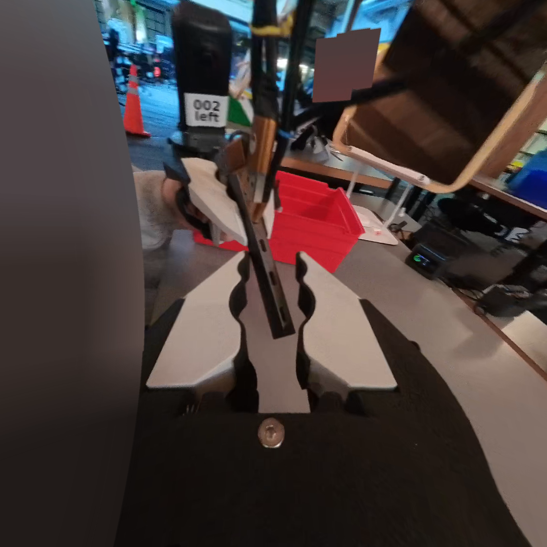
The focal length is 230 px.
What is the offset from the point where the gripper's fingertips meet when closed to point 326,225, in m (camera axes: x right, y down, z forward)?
(0.084, -0.063, 0.208)

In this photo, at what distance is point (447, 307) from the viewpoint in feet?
1.473

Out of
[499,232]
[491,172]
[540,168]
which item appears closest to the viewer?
[540,168]

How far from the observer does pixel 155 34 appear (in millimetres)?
4625

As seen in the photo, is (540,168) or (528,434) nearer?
(528,434)

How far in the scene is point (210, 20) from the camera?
16.4 centimetres

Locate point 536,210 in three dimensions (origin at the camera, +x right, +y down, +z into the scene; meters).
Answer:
(1.465, -0.352, 1.279)

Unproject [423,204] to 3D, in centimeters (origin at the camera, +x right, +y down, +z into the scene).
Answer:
(153.7, -70.9, 235.5)

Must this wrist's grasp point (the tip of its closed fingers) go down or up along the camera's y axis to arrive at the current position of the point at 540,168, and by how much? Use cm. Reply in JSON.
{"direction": "up", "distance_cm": 67.3}

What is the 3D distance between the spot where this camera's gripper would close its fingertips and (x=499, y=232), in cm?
280.7

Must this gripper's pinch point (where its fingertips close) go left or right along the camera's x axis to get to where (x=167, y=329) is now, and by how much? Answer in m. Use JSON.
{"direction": "left", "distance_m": 0.037}

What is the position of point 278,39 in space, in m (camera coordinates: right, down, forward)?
(0.002, -0.076, 0.075)

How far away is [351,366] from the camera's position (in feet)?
0.223

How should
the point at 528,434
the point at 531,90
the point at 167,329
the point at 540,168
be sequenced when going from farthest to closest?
the point at 540,168 → the point at 531,90 → the point at 528,434 → the point at 167,329

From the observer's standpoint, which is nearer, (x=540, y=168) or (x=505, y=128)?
(x=505, y=128)

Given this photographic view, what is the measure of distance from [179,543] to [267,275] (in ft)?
0.343

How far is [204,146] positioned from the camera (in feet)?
0.666

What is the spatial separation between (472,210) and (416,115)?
2204 millimetres

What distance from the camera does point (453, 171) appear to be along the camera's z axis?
0.489m

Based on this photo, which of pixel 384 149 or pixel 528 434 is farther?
pixel 384 149

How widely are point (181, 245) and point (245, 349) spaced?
1.184 feet

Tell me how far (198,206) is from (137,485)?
0.155 metres

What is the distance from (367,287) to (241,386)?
30.1 cm

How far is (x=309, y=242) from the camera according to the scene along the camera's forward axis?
0.391 m

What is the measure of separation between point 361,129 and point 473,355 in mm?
549

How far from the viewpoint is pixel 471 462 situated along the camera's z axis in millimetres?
49

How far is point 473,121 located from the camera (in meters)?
0.464
